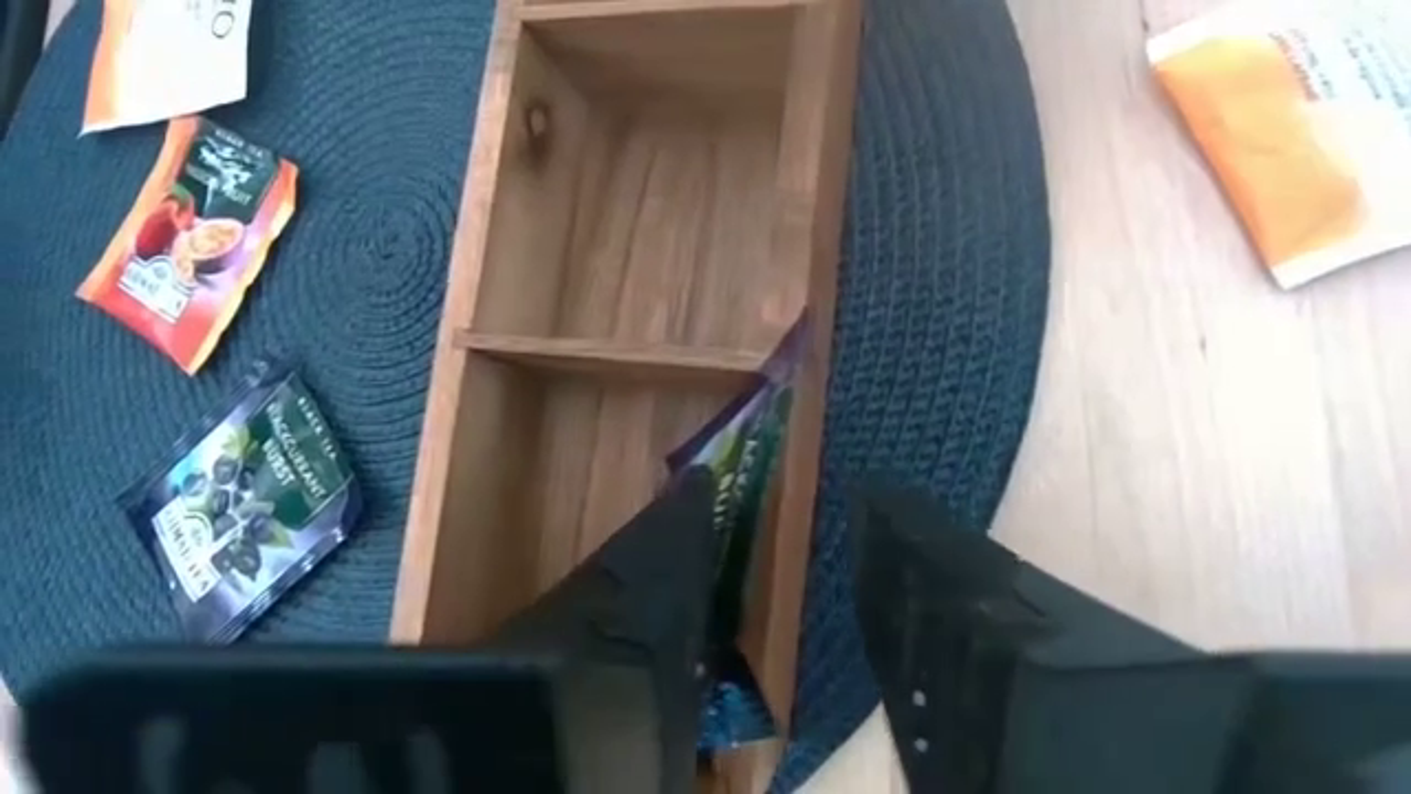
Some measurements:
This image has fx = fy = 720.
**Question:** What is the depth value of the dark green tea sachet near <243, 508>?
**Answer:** About 21.5 centimetres.

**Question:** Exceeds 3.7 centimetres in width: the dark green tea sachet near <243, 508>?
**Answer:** Yes.

